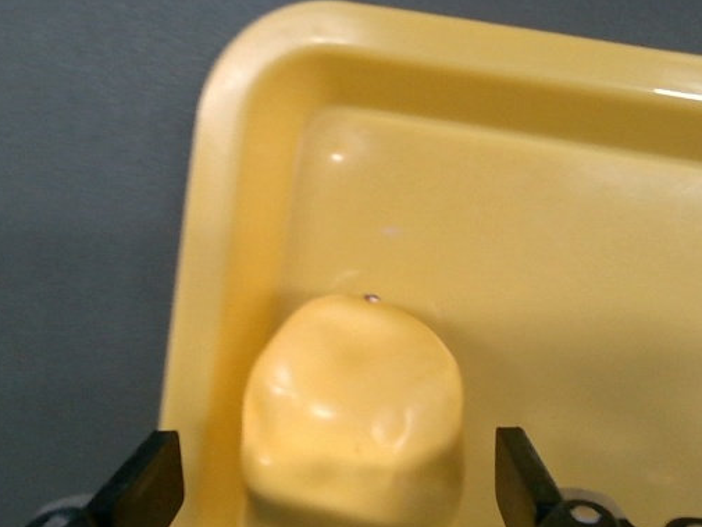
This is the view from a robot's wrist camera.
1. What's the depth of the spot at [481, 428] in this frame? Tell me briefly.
183 millimeters or so.
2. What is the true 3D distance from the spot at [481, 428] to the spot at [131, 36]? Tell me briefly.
About 180 millimeters apart.
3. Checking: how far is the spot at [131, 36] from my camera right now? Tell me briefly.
Looks like 186 millimeters.
